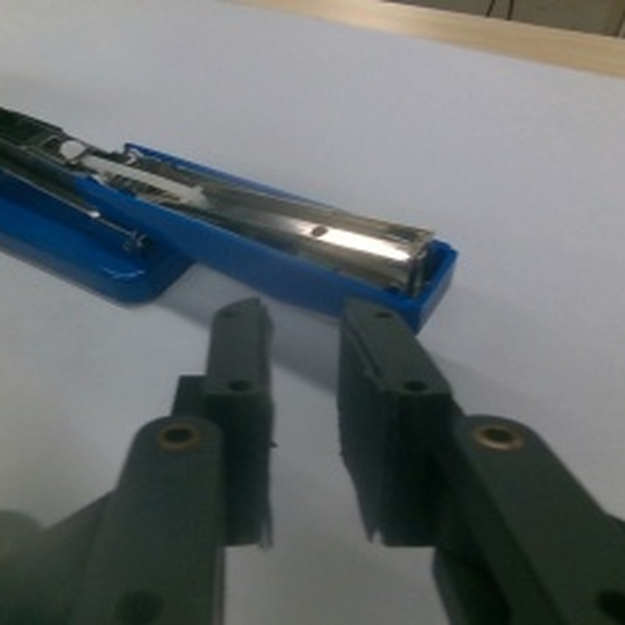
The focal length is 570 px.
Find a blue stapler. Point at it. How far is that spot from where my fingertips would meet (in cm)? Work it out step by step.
Where the fingertips would meet: at (296, 344), depth ≈ 11.2 cm
Blue stapler: at (113, 217), depth ≈ 17.7 cm
Forward = object depth − fingertip depth = 17.7 − 11.2 = 6.5 cm
Right of the fingertips ≈ -5.2 cm
Down from the fingertips ≈ -3.6 cm
Straight-line distance = √(forward² + right² + down²) = √(6.5² + (-5.2)² + (-3.6)²) = 9.1 cm
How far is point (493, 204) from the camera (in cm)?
20.1
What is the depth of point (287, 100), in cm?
26.5
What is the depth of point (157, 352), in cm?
16.6
